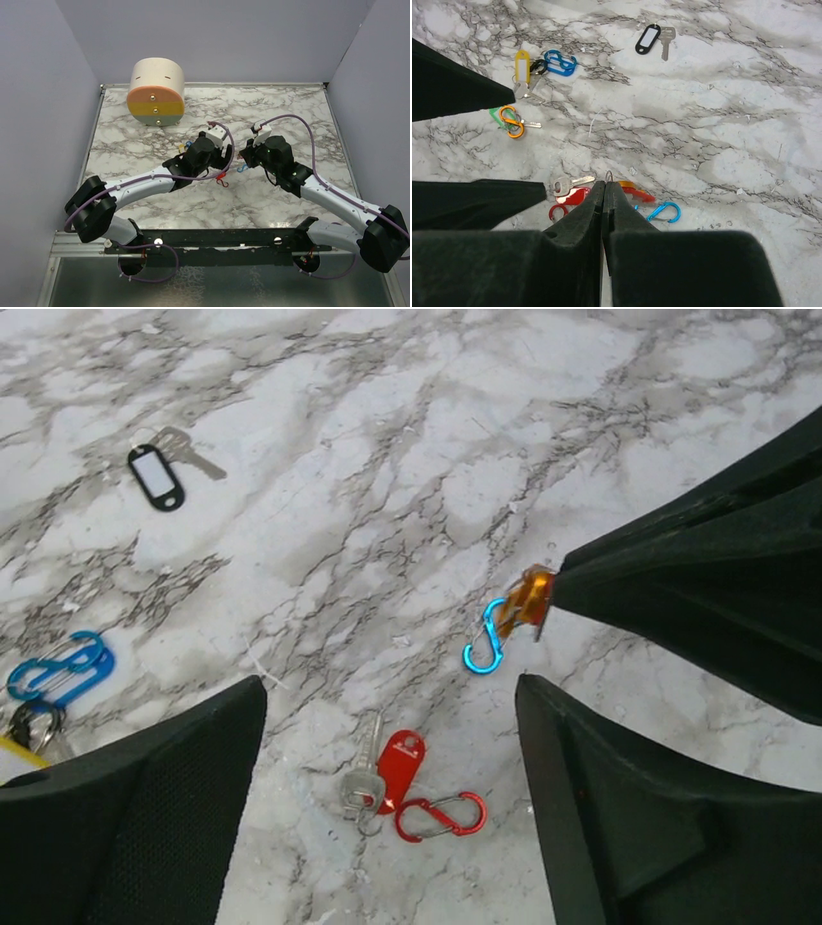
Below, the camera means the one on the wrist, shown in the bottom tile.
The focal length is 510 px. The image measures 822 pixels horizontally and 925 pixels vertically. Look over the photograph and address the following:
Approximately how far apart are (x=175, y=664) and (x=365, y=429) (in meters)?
0.196

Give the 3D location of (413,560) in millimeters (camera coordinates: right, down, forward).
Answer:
(-2, -40, 321)

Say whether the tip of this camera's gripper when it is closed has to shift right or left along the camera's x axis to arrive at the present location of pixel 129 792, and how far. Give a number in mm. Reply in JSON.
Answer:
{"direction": "left", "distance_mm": 36}

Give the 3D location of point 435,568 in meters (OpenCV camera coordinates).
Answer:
(0.013, -0.036, 0.322)

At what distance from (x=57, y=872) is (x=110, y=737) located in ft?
0.803

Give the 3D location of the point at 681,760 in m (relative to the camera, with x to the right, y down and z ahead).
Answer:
(0.044, 0.023, 0.083)

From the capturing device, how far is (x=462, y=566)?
0.324 m

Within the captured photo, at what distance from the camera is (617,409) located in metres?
0.376

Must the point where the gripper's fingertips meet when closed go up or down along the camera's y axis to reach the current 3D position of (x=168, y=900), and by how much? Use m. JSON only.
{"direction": "down", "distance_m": 0.030}

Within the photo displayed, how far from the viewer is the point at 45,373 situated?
32.8 cm

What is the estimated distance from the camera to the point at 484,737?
0.968 ft

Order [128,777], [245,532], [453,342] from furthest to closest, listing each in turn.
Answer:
[453,342], [245,532], [128,777]

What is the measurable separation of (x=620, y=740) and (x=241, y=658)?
0.795 ft

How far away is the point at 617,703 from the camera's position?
12.23 inches

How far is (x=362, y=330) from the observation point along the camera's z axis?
36.9 centimetres

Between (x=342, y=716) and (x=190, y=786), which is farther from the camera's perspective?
(x=342, y=716)

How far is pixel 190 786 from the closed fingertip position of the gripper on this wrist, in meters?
0.066

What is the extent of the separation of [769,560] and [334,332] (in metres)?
0.352

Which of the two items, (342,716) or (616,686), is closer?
(342,716)

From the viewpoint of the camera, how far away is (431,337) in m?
0.375

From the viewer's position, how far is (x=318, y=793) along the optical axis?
0.903ft

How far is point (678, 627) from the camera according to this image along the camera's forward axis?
142mm

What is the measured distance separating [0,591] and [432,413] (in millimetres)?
290

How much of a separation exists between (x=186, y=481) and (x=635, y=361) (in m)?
0.348

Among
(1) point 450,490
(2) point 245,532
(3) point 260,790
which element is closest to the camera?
(3) point 260,790

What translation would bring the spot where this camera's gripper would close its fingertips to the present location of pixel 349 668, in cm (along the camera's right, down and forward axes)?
(-3.1, 0.8, 14.8)
